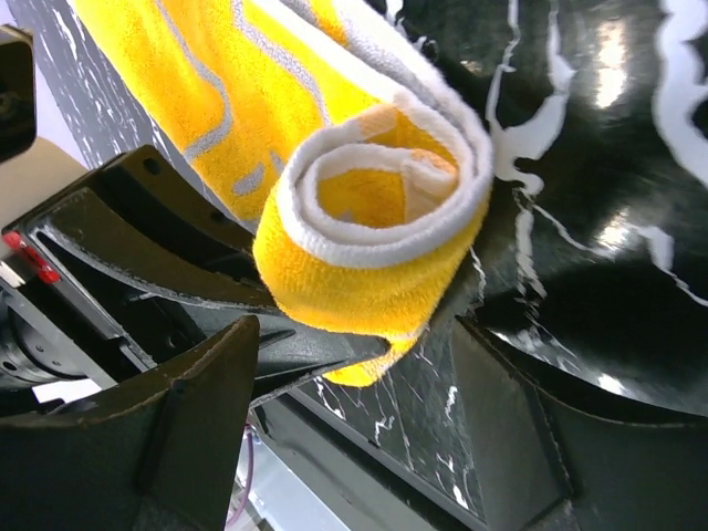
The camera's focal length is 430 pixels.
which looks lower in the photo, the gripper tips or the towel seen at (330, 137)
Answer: the gripper tips
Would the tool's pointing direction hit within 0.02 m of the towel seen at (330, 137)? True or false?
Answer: false
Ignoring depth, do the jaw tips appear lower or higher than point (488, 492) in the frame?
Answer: higher
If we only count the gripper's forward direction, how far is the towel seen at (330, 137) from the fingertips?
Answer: 0.021 m
